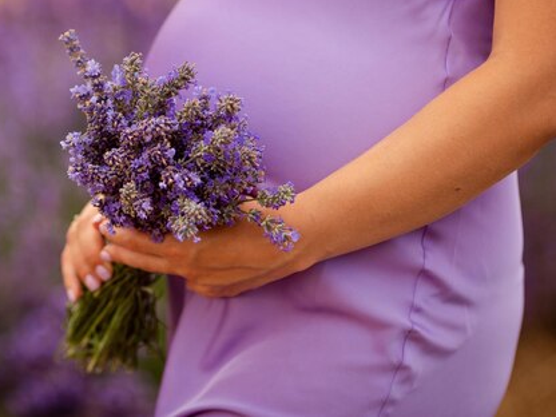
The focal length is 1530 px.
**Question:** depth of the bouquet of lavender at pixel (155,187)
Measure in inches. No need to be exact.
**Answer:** 47 in

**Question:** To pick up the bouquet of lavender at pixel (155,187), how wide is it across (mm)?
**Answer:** 183 mm

